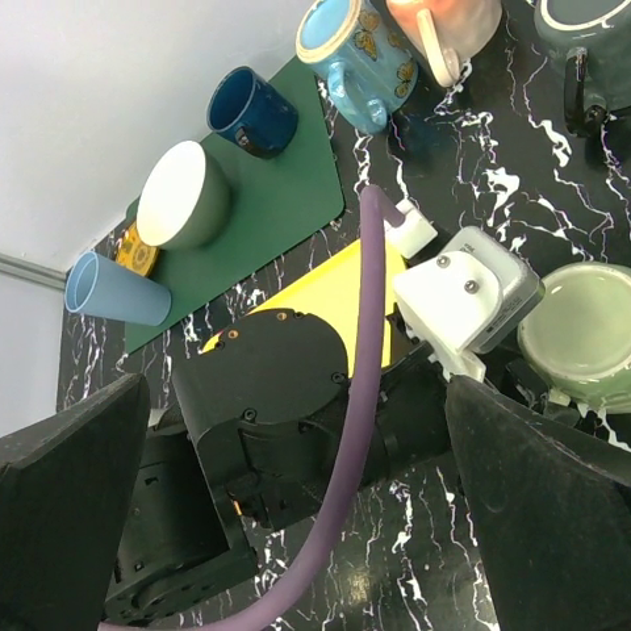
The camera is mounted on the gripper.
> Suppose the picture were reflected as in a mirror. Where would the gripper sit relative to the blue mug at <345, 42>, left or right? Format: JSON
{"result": "right"}
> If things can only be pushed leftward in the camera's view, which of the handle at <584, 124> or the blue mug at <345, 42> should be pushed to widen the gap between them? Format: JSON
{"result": "the blue mug"}
